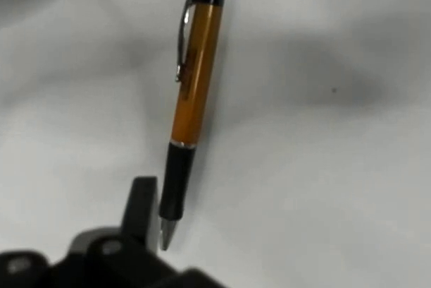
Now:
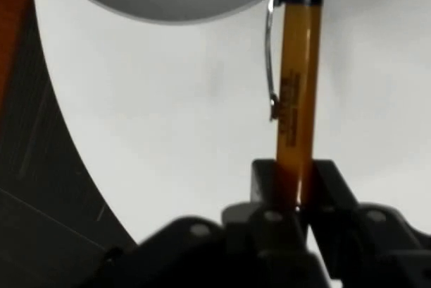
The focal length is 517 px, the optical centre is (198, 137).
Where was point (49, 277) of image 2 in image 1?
out of view
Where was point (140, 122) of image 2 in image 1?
out of view
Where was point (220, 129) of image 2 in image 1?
out of view
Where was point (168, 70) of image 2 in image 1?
out of view
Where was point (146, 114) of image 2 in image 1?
out of view
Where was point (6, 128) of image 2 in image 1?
out of view
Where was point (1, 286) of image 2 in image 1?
out of view
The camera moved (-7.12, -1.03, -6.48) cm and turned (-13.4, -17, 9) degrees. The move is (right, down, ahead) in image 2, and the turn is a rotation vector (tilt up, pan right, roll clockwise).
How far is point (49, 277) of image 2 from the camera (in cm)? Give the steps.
In image 1: out of view, so can't triangulate
Depth by eye ≈ 165.6 cm
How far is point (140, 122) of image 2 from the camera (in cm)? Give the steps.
In image 1: out of view, so can't triangulate
Depth by eye ≈ 37.0 cm
